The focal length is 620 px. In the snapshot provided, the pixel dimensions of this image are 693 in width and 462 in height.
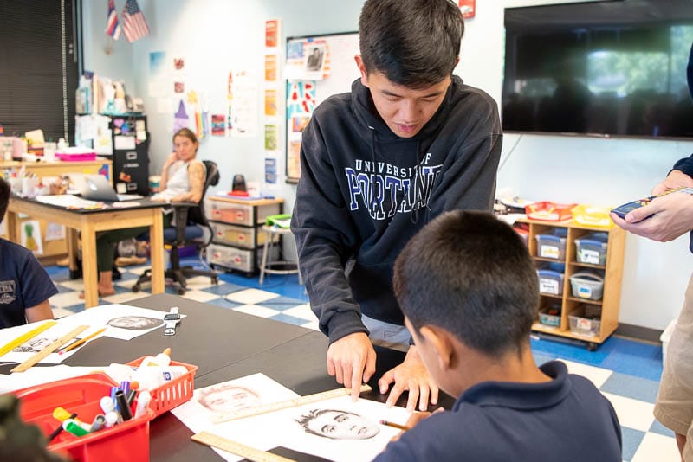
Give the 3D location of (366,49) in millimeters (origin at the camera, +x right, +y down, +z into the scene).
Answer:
(40, -353, 1212)

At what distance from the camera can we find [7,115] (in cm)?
596

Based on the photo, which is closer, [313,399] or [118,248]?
[313,399]

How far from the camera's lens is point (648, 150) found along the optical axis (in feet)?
11.7

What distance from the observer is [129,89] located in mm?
6605

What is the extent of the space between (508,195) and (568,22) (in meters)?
1.08

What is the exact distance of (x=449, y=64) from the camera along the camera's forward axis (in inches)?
46.9

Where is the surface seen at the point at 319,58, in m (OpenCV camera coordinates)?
(-0.22, -1.36, 4.91)

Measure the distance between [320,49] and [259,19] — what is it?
823 mm

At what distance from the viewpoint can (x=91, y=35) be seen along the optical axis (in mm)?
6344

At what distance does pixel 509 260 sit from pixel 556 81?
316 cm

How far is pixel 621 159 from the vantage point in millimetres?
3650

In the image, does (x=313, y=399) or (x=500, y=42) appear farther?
(x=500, y=42)

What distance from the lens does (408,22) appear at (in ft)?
3.82

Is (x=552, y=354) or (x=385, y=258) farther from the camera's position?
(x=552, y=354)

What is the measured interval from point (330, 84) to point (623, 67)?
7.28ft

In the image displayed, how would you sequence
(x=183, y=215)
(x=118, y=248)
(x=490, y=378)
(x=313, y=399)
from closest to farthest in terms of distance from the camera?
1. (x=490, y=378)
2. (x=313, y=399)
3. (x=183, y=215)
4. (x=118, y=248)

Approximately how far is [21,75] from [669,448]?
6.18 m

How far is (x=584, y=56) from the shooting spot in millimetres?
3570

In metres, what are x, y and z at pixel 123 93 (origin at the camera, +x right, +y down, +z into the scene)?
(-2.28, -1.41, 6.35)

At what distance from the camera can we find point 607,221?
344 cm

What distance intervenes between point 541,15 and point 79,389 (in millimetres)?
3426

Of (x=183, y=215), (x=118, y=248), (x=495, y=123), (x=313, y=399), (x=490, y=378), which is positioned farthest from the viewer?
(x=118, y=248)
